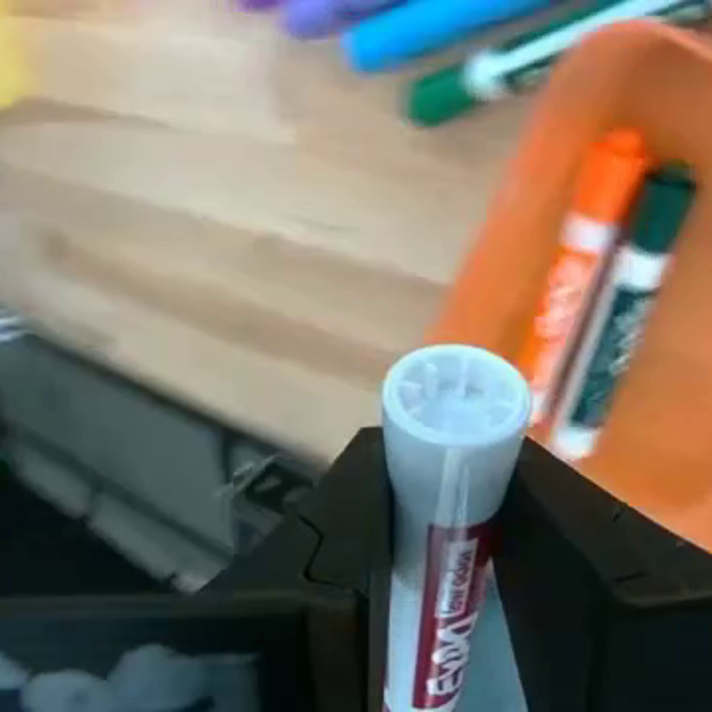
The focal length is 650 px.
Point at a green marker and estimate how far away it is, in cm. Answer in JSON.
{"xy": [614, 337], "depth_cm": 22.9}
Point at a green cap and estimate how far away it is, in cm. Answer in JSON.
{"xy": [665, 198], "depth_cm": 20.0}
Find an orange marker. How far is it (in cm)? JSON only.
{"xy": [618, 159], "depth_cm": 20.6}
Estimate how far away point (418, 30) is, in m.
0.217
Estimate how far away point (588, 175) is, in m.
0.215
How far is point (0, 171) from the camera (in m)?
0.437
